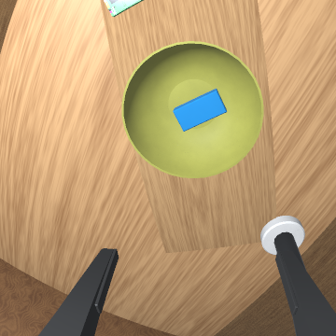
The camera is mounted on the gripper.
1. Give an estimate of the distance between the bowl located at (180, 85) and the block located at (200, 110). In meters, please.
0.052
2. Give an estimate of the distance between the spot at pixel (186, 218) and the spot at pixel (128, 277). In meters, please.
0.236
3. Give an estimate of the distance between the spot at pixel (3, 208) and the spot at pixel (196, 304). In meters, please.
0.537
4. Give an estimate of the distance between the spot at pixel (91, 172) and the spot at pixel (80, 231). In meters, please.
0.154
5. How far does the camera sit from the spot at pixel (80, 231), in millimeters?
566
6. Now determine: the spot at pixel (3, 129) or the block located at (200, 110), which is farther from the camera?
spot at pixel (3, 129)
